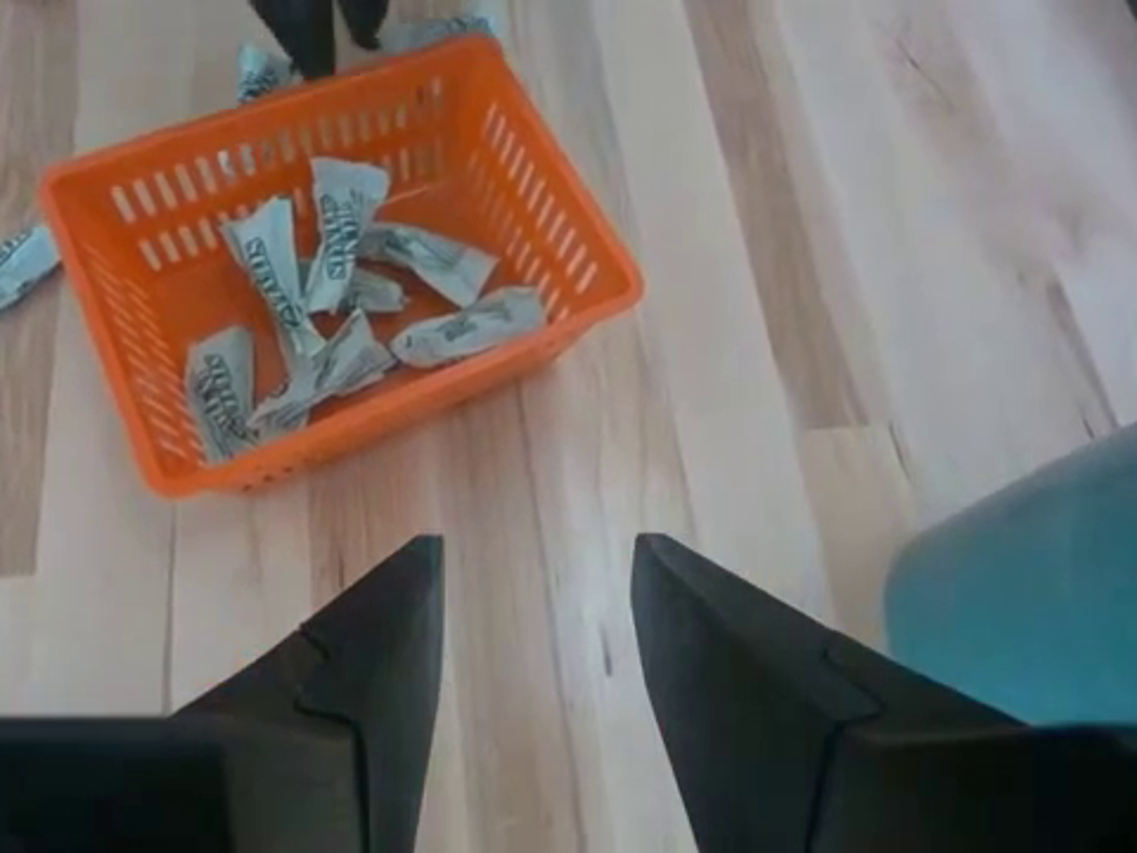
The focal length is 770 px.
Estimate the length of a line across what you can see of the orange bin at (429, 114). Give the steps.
Physical size ≈ 14.9 cm
Edge pixels: (97, 348), (572, 170)
Size in the image = √((572 - 97)² + (348 - 170)²) = 507 px
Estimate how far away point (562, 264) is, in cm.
25.8
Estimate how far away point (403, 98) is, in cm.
26.2
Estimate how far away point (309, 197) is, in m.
0.277
